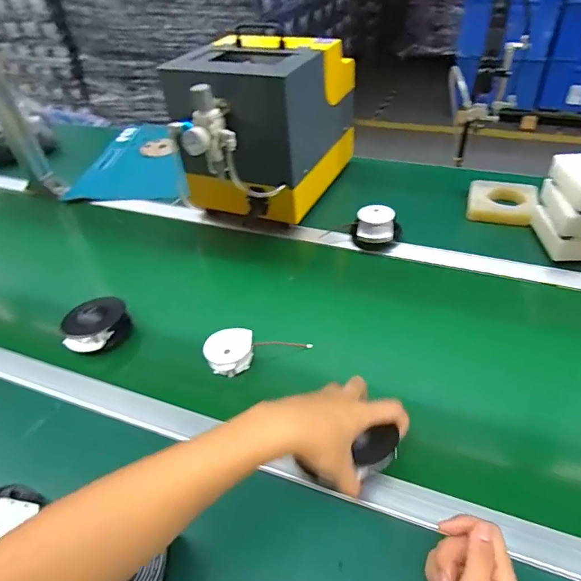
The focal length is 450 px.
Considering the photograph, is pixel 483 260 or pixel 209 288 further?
pixel 209 288

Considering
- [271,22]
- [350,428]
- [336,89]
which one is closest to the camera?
[350,428]

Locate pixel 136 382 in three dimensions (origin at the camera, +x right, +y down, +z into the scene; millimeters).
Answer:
(-457, 277, 1349)

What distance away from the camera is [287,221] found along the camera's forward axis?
2.840ft

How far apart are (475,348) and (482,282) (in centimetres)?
14.2

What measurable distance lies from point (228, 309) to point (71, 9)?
2.146 m

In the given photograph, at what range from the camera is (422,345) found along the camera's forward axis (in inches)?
37.48

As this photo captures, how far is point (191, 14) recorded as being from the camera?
7.111ft

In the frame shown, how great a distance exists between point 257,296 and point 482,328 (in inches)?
19.33

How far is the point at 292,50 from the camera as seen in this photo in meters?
0.826

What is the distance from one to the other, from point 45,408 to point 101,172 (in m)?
0.738

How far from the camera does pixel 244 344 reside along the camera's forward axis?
0.644 metres

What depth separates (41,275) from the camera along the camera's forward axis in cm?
154.8

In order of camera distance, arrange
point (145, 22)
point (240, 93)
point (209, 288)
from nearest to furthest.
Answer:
point (240, 93)
point (209, 288)
point (145, 22)

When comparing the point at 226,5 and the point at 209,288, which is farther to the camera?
the point at 226,5

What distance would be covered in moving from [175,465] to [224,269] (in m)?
0.703

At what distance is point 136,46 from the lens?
2385 millimetres

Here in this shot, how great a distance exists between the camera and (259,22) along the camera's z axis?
2013 millimetres

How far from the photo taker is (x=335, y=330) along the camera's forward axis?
0.995 m

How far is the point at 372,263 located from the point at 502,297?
0.895ft

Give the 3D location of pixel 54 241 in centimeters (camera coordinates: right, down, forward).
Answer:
(-78.9, -16.3, 154.9)

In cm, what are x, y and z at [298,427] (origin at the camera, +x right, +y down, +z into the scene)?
(0.8, 12.5, 40.2)

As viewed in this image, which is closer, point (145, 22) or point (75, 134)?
point (75, 134)
